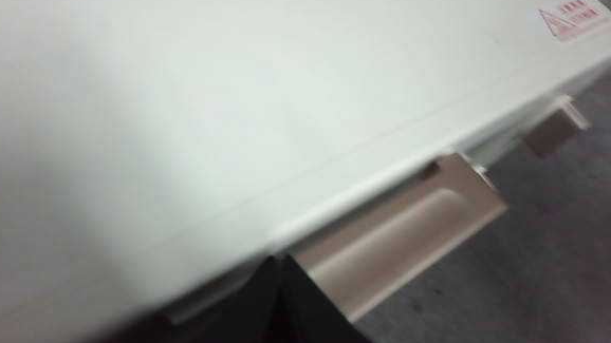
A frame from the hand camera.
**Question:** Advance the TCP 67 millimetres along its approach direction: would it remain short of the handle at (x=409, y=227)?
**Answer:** No.

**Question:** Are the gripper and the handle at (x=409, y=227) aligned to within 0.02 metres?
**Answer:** No.

